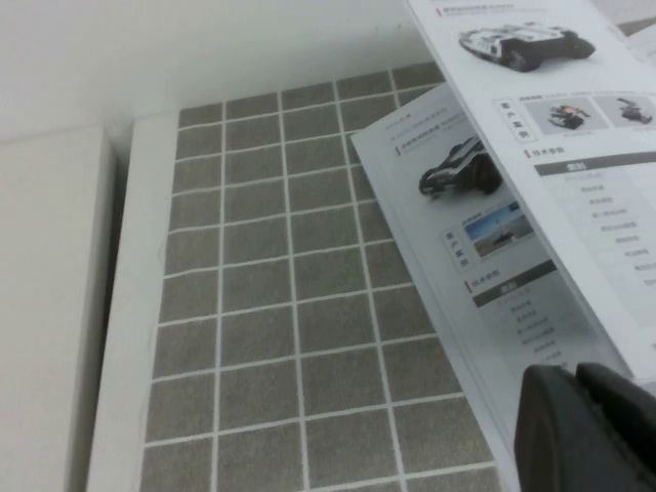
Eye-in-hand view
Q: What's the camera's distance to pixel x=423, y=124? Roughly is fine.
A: 50 centimetres.
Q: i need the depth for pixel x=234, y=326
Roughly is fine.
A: 42 centimetres.
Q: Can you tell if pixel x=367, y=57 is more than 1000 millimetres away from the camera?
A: No.
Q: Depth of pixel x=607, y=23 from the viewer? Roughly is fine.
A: 47 centimetres.
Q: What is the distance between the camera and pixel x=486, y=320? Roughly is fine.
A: 39 centimetres.
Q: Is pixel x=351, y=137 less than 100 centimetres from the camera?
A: Yes.
